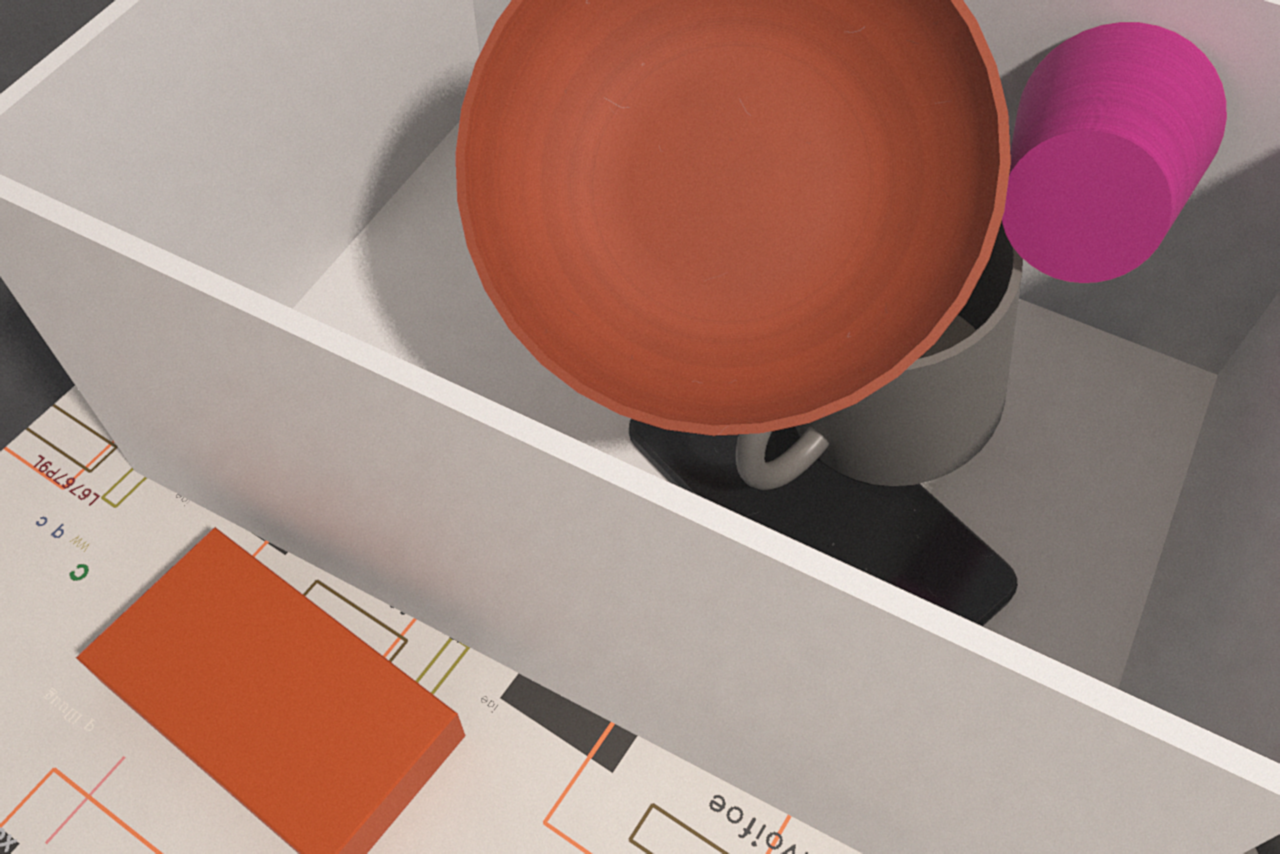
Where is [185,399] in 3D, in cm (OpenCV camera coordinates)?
(-14.5, -0.9, 37.1)

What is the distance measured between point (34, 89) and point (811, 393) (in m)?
0.25

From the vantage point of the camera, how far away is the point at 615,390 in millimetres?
364

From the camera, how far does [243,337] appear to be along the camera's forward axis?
310 millimetres

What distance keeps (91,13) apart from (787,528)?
53.2cm

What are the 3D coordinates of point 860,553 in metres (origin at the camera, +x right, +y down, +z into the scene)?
(0.083, 0.048, 0.438)

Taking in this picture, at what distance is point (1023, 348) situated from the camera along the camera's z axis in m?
0.50

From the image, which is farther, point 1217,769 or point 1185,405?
point 1185,405

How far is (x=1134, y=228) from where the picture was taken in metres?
0.35

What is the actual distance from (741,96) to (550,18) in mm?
68

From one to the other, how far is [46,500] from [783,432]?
29.4cm

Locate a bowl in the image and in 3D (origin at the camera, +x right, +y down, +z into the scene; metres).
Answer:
(731, 196), at (0.031, -0.077, 0.388)

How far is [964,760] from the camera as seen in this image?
29.3 cm

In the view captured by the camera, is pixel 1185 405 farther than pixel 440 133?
No

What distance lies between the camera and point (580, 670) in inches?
15.21

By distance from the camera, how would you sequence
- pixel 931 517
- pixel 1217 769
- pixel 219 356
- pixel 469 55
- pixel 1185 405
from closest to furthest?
pixel 1217 769 < pixel 219 356 < pixel 931 517 < pixel 1185 405 < pixel 469 55

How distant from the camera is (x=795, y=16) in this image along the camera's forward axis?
0.38 metres

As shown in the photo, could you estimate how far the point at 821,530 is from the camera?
44.4 centimetres
